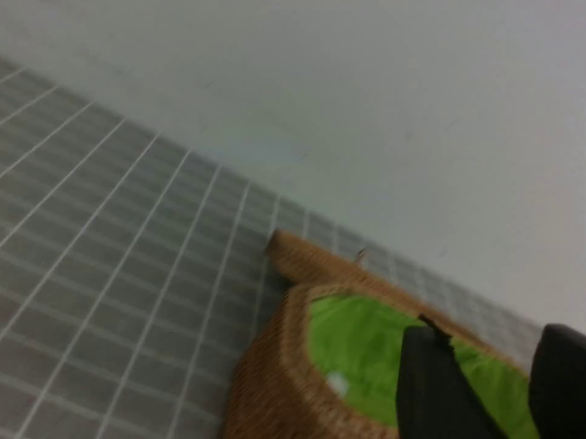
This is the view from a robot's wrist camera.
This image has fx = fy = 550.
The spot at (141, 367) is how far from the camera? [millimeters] About 458 mm from the camera.
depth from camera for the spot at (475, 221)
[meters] The camera is 0.763 m from the spot at (475, 221).
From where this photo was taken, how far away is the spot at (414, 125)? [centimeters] Roughly 70.1 cm from the viewpoint.
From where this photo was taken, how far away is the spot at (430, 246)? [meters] 0.789 m or so.
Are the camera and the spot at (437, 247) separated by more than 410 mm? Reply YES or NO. YES
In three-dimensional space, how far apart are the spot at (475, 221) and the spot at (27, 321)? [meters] My estimate is 0.571 m.
